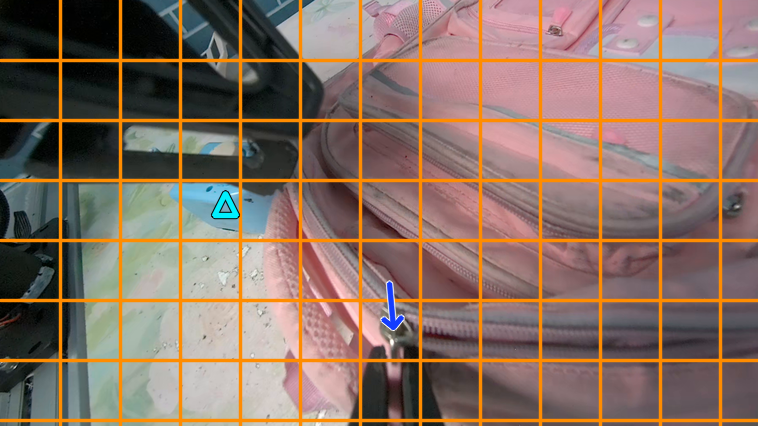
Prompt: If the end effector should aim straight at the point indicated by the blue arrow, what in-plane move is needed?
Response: right 0.2 cm, up 1.7 cm

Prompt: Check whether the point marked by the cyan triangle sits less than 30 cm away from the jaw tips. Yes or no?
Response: yes

